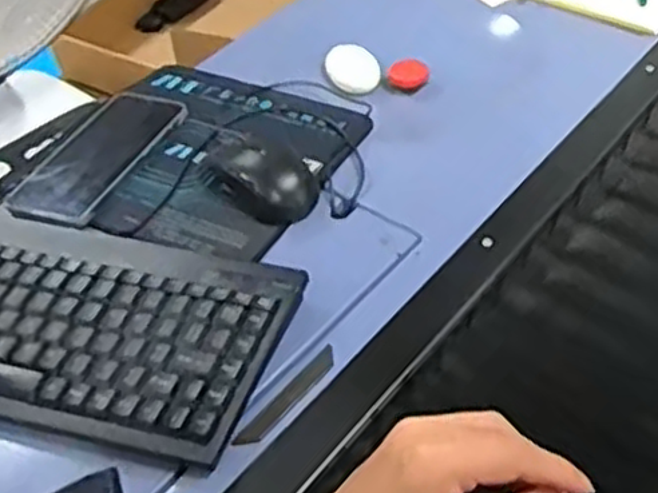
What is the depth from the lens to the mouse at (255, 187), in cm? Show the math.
Opposite edges: (216, 142), (311, 212)
True size across the view ≈ 9.3 cm
Size in pixels = √((311 - 216)² + (212 - 142)²) = 118 px
Focal length ≈ 860 px
Depth = focal length · true size / size in pixels = 860 · 9.3 / 118 = 67.8 cm
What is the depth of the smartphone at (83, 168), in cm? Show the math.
Opposite edges: (35, 219), (158, 98)
True size across the view ≈ 14.5 cm
Size in pixels = √((158 - 35)² + (219 - 98)²) = 173 px
Depth = focal length · true size / size in pixels = 860 · 14.5 / 173 = 72.1 cm
